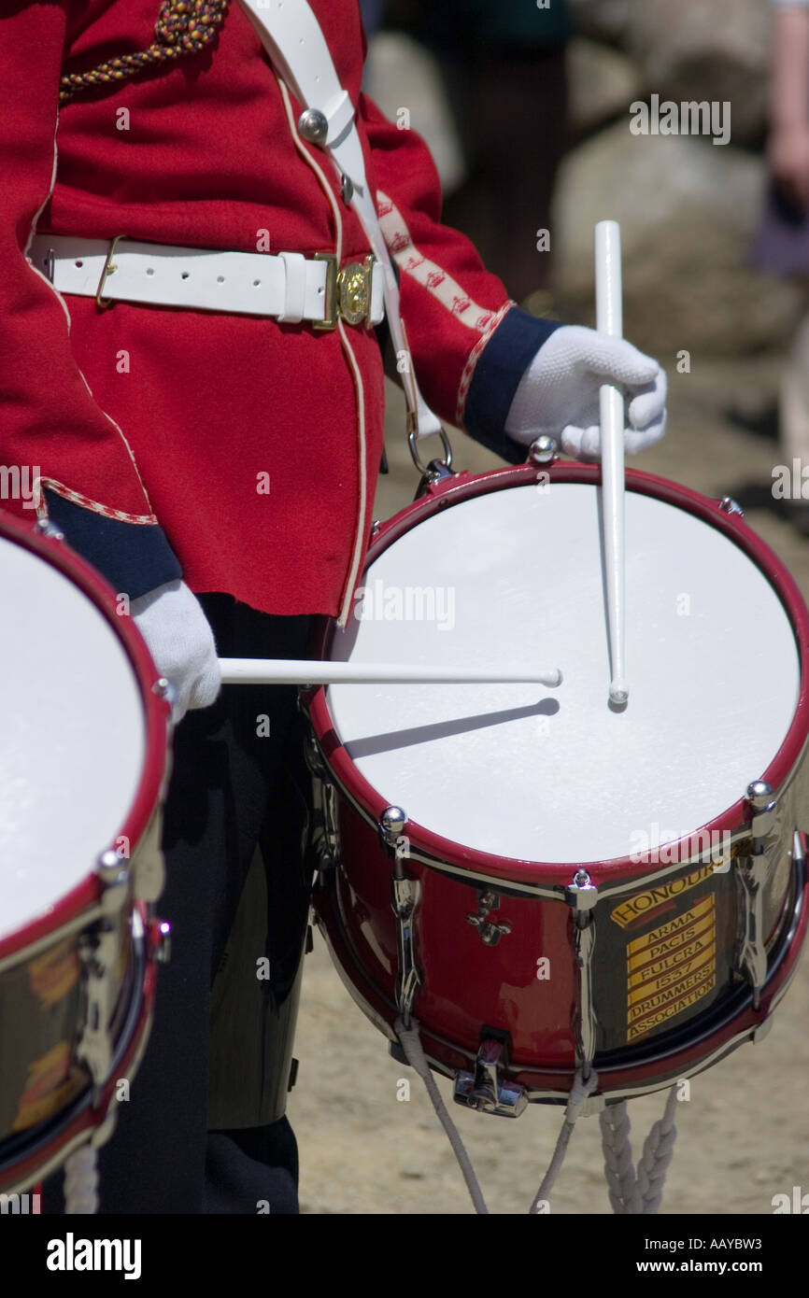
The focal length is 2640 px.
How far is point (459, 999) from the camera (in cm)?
197.3
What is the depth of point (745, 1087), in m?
2.753
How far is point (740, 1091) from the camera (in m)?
2.744
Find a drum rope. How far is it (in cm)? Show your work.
Pixel: (440, 1107)
Opposite edges: (399, 1019), (487, 1214)
Apparent span = √((487 − 399)² + (1214 − 1019)²) = 214 px
Physical span ≈ 16.3 cm
Distance from the camera = focal length × physical span ÷ apparent span = 2640 × 16.3 ÷ 214 = 201.1 cm
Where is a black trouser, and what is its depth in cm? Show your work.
Pixel: (199, 938)
Opposite edges: (178, 1207), (256, 615)
Apparent span = √((256 − 178)² + (1207 − 615)²) = 597 px
Physical span ≈ 44.4 cm
Distance from the camera = focal length × physical span ÷ apparent span = 2640 × 44.4 ÷ 597 = 196.3 cm
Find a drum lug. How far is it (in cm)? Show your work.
Pixel: (753, 887)
Opposite edges: (753, 1006), (761, 781)
Apparent span = √((761 − 753)² + (1006 − 781)²) = 225 px
Physical span ≈ 16.8 cm
Distance from the camera = focal length × physical span ÷ apparent span = 2640 × 16.8 ÷ 225 = 197.1 cm
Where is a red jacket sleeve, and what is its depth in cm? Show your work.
Pixel: (448, 292)
Opposite edges: (365, 95), (513, 458)
Apparent span = √((513 − 365)² + (458 − 95)²) = 392 px
Physical span ≈ 32.1 cm
Distance from the camera = focal length × physical span ÷ apparent span = 2640 × 32.1 ÷ 392 = 216.2 cm
